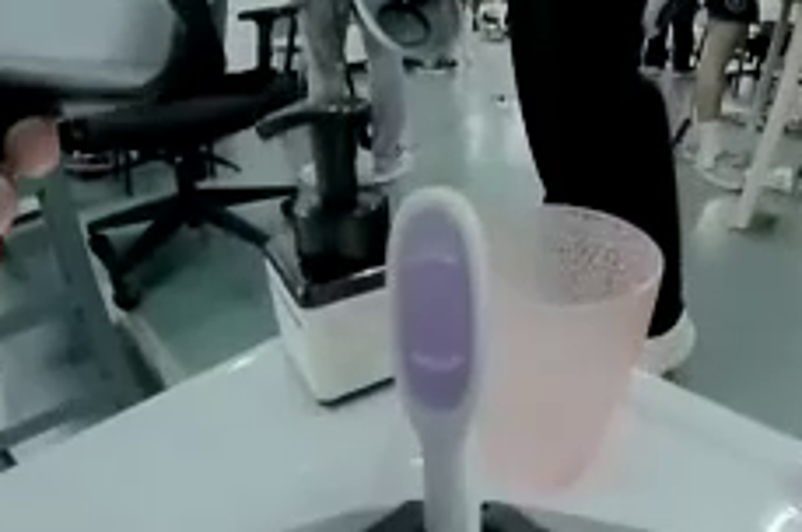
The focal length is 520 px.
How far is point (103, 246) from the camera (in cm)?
131.2
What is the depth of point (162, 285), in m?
1.275
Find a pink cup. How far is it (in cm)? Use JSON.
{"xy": [572, 278], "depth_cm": 21.3}
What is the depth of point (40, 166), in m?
0.112
